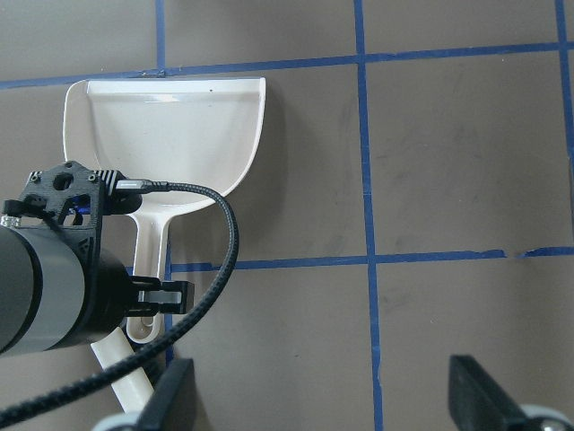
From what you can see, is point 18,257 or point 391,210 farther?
point 391,210

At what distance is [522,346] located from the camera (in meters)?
0.475

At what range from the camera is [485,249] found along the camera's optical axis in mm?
480

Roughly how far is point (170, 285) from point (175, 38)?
1.098ft

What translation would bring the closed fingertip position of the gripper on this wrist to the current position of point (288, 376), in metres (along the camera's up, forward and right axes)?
(-0.133, 0.328, -0.016)

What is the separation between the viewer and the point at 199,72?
1.647ft

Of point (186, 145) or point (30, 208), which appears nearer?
point (30, 208)

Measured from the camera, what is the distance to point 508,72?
0.483 m

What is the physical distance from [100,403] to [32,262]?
34.8 centimetres

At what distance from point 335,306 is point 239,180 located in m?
0.186

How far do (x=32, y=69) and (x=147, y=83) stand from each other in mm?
151

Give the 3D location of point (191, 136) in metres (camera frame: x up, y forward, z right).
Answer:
(0.092, 0.498, -0.121)

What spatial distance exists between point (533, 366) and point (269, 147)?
397 millimetres

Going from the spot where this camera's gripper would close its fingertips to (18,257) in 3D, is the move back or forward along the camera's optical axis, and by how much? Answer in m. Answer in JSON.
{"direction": "forward", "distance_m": 0.063}

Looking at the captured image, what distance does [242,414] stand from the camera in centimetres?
48.9

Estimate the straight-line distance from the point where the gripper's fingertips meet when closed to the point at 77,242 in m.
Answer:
0.184

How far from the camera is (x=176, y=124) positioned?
1.635 ft

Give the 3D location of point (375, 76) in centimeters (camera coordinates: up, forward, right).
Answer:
(16.1, 49.1, 9.8)

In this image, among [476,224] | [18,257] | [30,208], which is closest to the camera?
[18,257]

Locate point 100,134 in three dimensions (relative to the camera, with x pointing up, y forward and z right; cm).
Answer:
(9.6, 50.4, -23.3)

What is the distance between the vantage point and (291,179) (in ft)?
1.618

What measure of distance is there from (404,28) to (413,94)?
8.0 cm

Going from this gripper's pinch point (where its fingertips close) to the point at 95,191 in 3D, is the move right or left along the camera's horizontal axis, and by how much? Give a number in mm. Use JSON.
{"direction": "left", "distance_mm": 141}

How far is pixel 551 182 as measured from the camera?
1.566 ft

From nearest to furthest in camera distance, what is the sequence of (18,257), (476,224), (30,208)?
1. (18,257)
2. (30,208)
3. (476,224)

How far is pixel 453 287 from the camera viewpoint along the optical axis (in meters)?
0.481
